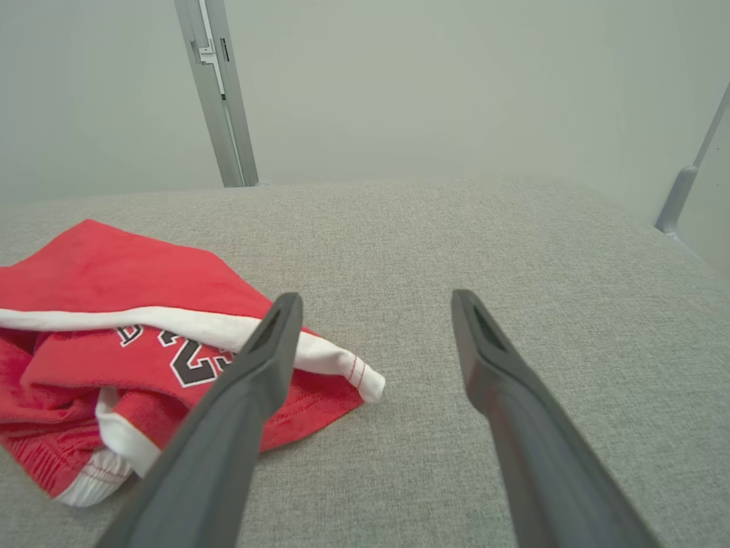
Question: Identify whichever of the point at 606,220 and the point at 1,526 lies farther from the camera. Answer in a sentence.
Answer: Of the two, the point at 606,220 and the point at 1,526, the farther is the point at 606,220.

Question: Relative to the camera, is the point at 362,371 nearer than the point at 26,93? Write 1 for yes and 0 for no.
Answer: 1

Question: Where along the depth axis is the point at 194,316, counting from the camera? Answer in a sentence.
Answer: The distance between the camera and the point at 194,316 comes out to 17.1 centimetres.

